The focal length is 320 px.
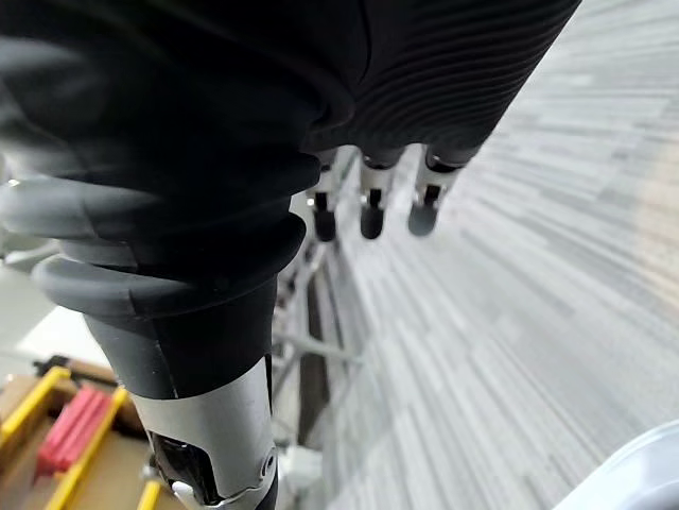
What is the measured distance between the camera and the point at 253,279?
6.4 cm

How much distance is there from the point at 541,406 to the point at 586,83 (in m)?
0.803

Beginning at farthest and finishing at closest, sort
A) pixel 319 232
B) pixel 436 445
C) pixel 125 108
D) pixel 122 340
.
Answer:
pixel 436 445, pixel 319 232, pixel 122 340, pixel 125 108

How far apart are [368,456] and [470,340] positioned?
54.6 centimetres

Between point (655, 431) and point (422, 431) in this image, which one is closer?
point (655, 431)

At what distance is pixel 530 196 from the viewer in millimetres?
848

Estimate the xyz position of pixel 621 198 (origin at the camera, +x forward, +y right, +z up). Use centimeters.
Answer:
(63.7, 57.8, 14.2)

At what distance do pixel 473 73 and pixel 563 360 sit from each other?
721mm

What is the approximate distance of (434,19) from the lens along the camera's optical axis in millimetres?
54

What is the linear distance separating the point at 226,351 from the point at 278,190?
0.125 ft

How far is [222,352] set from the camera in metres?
0.073

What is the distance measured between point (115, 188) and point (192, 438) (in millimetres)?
64

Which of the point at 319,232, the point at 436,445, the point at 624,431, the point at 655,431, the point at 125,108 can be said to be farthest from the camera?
the point at 436,445

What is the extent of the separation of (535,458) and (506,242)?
508 millimetres

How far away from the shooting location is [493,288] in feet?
2.770

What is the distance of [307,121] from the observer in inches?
2.47

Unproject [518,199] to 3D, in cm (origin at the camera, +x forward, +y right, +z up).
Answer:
(88.4, 51.2, 19.2)

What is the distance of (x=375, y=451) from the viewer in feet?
3.460

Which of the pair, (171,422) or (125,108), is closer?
(125,108)

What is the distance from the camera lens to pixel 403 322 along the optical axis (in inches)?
46.44

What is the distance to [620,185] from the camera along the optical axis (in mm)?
647

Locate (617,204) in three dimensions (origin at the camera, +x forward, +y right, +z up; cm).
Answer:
(63.7, 57.0, 12.9)

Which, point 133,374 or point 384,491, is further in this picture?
point 384,491
